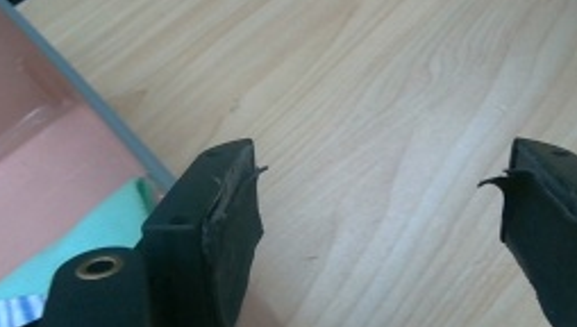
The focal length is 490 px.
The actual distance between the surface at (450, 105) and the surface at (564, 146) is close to 2.4 inches.
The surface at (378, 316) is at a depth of 8.2 inches.
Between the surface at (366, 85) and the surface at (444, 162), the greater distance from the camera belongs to the surface at (366, 85).
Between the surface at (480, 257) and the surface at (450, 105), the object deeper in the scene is the surface at (450, 105).
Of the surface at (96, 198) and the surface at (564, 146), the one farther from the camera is the surface at (96, 198).
